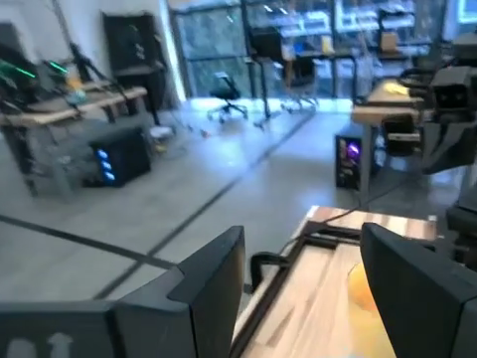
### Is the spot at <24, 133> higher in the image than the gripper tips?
Yes.

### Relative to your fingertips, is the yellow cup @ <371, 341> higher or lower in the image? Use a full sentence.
In the image, the yellow cup @ <371, 341> appears lower than the fingertips.

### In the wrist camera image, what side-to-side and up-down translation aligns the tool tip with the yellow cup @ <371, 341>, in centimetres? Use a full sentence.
To line the gripper up with the yellow cup @ <371, 341>, it should move 8.7 cm to the right and 19.9 cm down.

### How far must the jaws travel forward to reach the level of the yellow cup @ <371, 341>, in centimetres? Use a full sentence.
The forward distance from the fingertips along the tool axis to the yellow cup @ <371, 341> is 14.6 cm.

